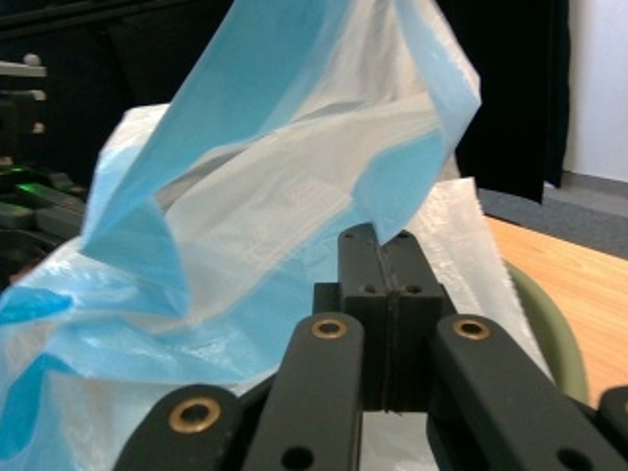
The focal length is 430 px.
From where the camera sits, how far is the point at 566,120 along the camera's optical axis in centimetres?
170.7

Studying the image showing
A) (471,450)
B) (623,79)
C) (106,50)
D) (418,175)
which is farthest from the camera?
(623,79)

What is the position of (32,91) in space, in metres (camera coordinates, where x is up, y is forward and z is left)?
(0.074, 0.224, 0.143)

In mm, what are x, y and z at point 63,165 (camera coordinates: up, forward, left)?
(166, 1043, 593)

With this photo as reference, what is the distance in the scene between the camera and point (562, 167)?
5.922 ft

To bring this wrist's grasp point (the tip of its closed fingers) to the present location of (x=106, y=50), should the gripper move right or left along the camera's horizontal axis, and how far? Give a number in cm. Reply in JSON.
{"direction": "left", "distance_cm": 50.2}

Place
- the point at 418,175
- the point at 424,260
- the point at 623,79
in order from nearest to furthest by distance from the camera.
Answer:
the point at 424,260 < the point at 418,175 < the point at 623,79

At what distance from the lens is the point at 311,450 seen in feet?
0.15

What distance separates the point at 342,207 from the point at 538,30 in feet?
4.43

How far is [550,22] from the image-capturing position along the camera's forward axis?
1148mm

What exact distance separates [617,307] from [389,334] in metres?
0.47

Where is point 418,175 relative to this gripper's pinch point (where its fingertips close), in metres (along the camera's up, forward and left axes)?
(0.023, 0.005, -0.014)

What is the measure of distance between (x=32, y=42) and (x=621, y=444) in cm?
119.0

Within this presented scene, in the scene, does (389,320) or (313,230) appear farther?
(313,230)

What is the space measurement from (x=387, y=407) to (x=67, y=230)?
5.65 inches

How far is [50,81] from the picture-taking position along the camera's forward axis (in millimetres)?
984

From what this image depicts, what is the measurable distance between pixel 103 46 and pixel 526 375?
1.19 meters

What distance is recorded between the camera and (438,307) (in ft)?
0.25

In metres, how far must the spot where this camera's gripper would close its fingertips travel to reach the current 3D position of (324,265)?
0.02

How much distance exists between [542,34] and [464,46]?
0.25m

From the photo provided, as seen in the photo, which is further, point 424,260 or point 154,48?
point 154,48

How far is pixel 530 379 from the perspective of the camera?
0.06 meters

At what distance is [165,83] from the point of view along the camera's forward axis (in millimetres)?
1106

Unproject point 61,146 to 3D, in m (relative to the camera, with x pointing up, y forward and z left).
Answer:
(0.210, 1.029, 0.590)

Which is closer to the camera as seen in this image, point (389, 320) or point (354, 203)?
point (389, 320)

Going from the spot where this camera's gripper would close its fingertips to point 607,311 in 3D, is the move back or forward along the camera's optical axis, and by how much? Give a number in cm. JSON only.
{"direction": "forward", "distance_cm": 31.9}

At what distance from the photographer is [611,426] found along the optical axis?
51 mm
